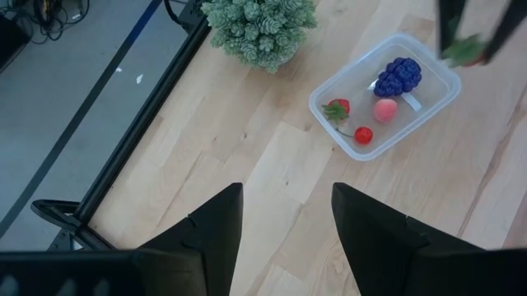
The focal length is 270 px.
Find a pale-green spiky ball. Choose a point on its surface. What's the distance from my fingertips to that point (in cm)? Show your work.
Where the fingertips would meet: at (290, 196), depth ≈ 11.0 cm
Pale-green spiky ball: at (260, 35), depth ≈ 35.1 cm
Forward = object depth − fingertip depth = 35.1 − 11.0 = 24.1 cm
Right of the fingertips ≈ -1.7 cm
Down from the fingertips ≈ -17.1 cm
Total distance = √(forward² + right² + down²) = √(24.1² + (-1.7)² + (-17.1)²) = 29.6 cm
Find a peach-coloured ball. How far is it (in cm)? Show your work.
Position in the image: (384, 109)
Edges: (385, 99), (385, 122)
Size in the image = 122 − 99 = 23 px
Actual size ≈ 3.4 cm
Distance = focal length × actual size ÷ size in the image = 270 × 3.4 ÷ 23 = 39.9 cm
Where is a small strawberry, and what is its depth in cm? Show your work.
Position in the image: (338, 108)
Edges: (332, 100), (343, 119)
Size in the image = √((343 − 332)² + (119 − 100)²) = 22 px
Actual size ≈ 3.1 cm
Distance = focal length × actual size ÷ size in the image = 270 × 3.1 ÷ 22 = 38.0 cm
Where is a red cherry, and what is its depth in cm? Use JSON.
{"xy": [363, 132], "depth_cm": 37.2}
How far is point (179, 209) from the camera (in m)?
0.422
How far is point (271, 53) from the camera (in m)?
0.368
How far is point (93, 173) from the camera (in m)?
1.467
